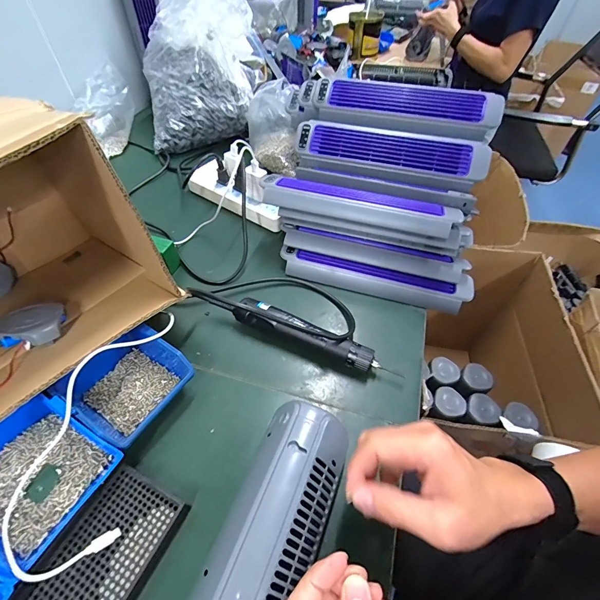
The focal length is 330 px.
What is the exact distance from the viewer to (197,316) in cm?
49.6

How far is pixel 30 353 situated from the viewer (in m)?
0.39

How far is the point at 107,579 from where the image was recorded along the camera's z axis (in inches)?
11.78

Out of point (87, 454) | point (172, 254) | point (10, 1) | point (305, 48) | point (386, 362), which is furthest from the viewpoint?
point (305, 48)

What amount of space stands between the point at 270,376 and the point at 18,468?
27.8 centimetres

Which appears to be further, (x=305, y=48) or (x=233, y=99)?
(x=305, y=48)

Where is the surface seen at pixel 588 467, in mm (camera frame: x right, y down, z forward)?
(260, 151, 300)

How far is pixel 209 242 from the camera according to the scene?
59.7cm

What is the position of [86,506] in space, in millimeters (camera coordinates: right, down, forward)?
(-212, 205, 331)

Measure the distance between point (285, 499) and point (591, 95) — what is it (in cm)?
286.7

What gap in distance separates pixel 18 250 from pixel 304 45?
1.24m

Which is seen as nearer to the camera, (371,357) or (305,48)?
(371,357)

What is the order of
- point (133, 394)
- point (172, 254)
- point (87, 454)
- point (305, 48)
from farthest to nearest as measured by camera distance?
point (305, 48), point (172, 254), point (133, 394), point (87, 454)

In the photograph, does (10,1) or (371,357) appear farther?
(10,1)

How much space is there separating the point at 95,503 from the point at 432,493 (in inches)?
12.61

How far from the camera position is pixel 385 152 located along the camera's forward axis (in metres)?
0.54

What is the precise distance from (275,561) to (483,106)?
2.121ft

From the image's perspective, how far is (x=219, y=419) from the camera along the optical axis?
401mm

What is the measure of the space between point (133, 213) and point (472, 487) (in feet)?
1.26

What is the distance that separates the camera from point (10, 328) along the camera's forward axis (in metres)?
0.39

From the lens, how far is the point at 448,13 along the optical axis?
109.1 cm

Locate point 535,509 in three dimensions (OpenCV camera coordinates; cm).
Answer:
(18.4, 16.4, 26.1)

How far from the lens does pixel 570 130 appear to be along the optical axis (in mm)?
1242
